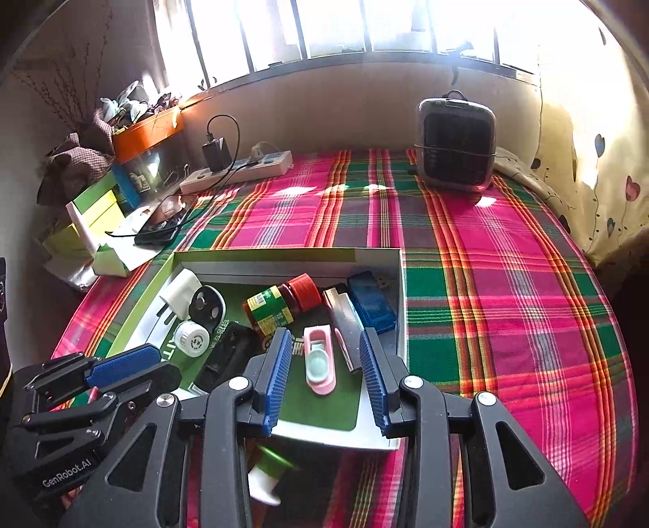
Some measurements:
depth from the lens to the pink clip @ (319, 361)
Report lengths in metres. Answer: 0.150 m.
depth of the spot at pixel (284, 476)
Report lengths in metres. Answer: 0.117 m.
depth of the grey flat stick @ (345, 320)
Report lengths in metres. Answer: 0.183 m.
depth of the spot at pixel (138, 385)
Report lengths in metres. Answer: 0.099 m.
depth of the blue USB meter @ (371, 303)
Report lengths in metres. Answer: 0.184 m.
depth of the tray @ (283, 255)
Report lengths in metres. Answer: 0.220 m.
